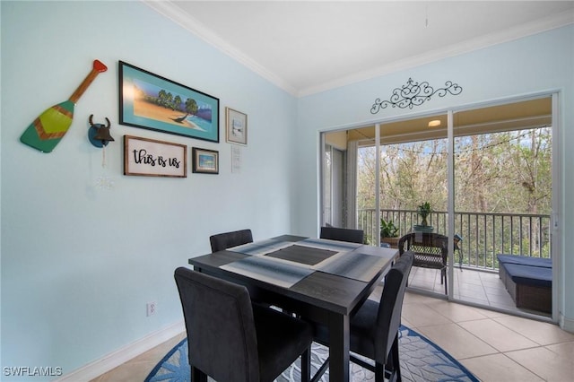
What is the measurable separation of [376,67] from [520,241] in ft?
8.40

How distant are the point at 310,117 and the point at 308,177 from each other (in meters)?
0.94

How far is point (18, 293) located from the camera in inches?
51.0

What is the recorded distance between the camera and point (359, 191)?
10.9 ft

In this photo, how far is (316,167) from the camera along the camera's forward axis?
356 cm

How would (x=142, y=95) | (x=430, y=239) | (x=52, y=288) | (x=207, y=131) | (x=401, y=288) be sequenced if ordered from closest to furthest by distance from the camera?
(x=401, y=288)
(x=52, y=288)
(x=142, y=95)
(x=207, y=131)
(x=430, y=239)

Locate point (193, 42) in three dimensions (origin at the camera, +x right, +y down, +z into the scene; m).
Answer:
(-0.90, -1.42, 2.20)

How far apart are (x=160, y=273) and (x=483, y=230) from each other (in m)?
3.42

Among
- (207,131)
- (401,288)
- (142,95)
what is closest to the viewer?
(401,288)

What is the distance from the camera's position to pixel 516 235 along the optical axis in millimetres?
2480

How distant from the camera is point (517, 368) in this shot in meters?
1.62

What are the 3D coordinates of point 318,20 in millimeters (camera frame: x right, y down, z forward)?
(293, -1571, 2117)

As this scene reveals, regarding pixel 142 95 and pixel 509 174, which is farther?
pixel 509 174

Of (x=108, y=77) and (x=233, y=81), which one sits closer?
(x=108, y=77)

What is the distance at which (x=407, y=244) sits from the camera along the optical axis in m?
2.98

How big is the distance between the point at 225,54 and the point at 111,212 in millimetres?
1950

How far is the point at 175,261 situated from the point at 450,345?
2426 millimetres

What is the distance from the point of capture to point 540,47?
215 centimetres

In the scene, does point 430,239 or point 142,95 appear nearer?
point 142,95

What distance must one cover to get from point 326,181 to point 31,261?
126 inches

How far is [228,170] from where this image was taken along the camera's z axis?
101 inches

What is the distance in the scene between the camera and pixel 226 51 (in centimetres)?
251

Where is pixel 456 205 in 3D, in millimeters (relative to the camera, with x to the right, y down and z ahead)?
(1952, 171, 2658)
